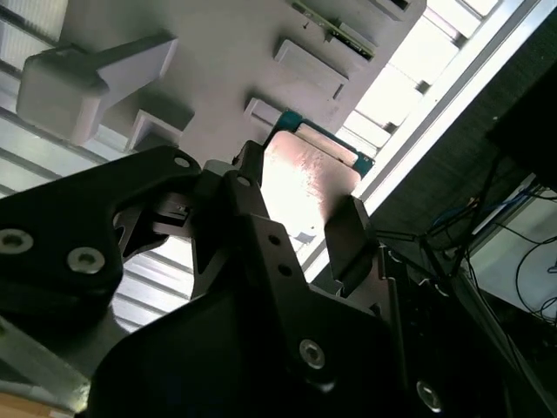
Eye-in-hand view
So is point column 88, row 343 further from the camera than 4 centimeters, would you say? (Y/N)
Y
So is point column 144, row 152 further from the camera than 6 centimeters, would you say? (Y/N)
Y
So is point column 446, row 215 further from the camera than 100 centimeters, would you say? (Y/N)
Y
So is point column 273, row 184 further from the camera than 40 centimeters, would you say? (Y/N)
N
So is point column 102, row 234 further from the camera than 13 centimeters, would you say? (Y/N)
N
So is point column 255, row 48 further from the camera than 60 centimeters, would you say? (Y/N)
N
